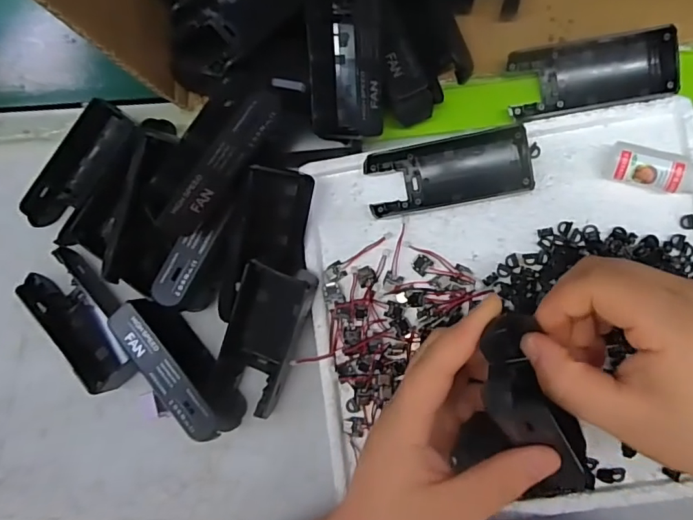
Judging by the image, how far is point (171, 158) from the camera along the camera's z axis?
0.350 metres

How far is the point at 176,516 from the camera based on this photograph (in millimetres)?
384

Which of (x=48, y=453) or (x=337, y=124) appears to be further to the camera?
(x=48, y=453)

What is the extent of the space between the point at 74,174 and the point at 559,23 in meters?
0.385

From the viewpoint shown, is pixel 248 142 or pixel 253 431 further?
pixel 253 431

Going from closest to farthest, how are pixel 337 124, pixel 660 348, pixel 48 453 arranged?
pixel 660 348 → pixel 337 124 → pixel 48 453

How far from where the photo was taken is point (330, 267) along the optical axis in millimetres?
357

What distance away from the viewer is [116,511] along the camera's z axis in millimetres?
390

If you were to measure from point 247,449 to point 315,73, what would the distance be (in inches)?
10.60

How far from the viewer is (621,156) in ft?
0.954

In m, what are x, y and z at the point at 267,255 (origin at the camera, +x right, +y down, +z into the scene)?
(-0.051, -0.003, 0.353)

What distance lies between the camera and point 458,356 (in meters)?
0.219

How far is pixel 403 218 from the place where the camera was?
1.134ft

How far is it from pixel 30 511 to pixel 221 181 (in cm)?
29.7

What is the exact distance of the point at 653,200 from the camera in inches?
11.99

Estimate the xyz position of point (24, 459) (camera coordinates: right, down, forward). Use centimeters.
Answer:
(-24.0, 15.2, 42.0)

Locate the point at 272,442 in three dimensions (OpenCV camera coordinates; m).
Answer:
(-0.050, 0.132, 0.371)

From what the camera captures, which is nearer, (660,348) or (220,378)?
(660,348)

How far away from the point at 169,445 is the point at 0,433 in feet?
0.450

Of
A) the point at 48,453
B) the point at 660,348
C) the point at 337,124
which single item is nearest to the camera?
the point at 660,348

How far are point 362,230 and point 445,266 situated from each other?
2.52 inches

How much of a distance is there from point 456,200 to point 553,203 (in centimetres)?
6.6

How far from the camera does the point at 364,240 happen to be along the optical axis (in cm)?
35.2
